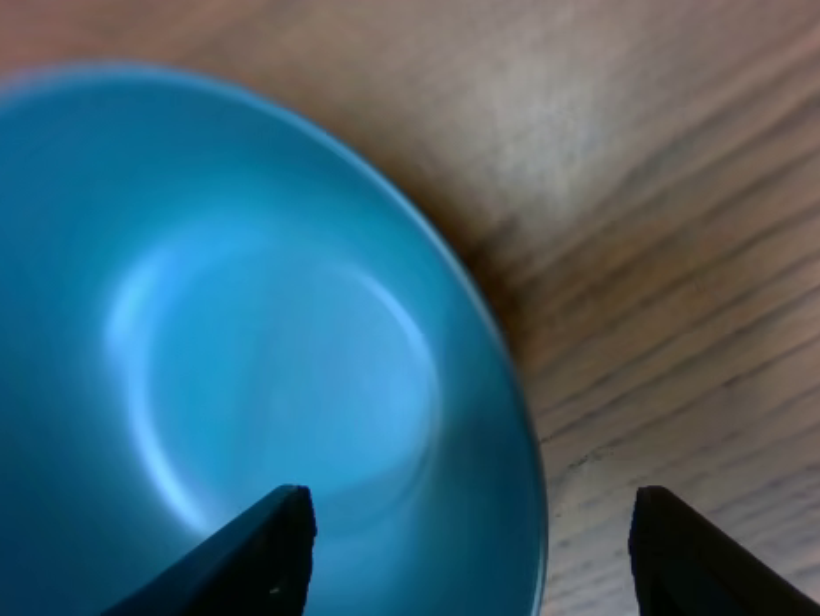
### Tell me the sideways distance I'd have to cover to line up with the blue bowl @ (x=203, y=336). Answer in cm. Leave out the unit. Use signs: + is right.
-8.3

